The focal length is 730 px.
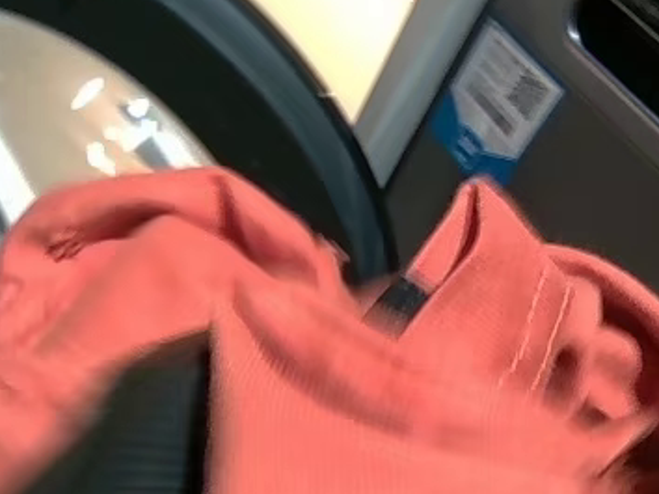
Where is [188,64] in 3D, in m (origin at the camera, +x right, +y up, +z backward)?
(-0.052, 0.068, -0.284)

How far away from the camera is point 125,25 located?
0.279 meters

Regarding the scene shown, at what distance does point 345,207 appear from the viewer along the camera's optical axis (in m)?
0.327

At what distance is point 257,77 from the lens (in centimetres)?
28.7

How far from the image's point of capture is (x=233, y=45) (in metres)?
0.283

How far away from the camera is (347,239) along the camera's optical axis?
336mm

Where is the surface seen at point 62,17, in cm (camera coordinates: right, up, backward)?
(-9.7, 8.4, -28.2)

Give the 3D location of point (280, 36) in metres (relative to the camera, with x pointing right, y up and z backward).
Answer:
(-0.019, 0.085, -0.301)

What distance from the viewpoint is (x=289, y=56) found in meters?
0.300

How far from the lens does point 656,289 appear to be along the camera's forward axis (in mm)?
296

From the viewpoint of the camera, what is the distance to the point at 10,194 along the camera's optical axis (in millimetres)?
366

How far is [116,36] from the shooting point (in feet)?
0.928
